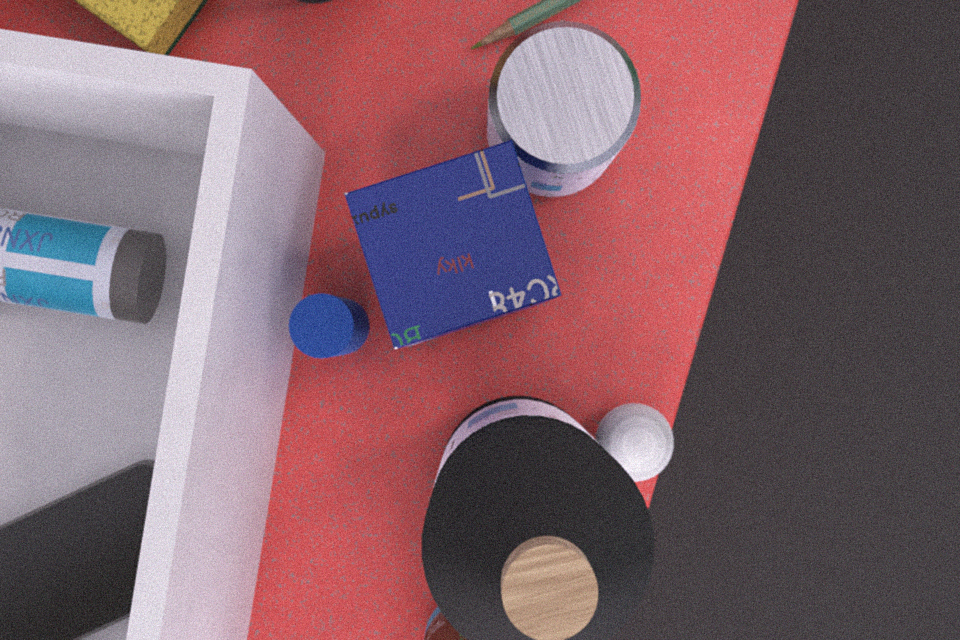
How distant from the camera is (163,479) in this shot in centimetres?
46.0

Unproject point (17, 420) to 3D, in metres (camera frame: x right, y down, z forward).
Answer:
(-0.264, 0.057, 0.678)

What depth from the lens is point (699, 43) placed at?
0.68 meters

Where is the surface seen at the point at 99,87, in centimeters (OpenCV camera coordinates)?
(-15.6, -9.5, 48.7)

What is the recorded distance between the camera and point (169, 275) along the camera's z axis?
0.68m

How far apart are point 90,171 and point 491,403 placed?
26.5cm

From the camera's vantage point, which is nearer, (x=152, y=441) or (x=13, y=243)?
(x=13, y=243)

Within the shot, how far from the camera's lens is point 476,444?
0.46 m

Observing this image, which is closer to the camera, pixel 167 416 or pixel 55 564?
pixel 167 416

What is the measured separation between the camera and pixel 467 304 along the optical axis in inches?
19.41

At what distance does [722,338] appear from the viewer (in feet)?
4.32

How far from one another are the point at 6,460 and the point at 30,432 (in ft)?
0.07

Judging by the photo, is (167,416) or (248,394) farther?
(248,394)

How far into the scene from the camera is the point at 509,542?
0.40 meters

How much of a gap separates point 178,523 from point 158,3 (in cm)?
31.4

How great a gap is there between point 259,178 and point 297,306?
100mm

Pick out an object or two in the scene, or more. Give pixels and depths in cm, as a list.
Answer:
- bottle (534, 528): 39.5 cm
- cylinder (328, 326): 59.4 cm

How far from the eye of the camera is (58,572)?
2.194ft
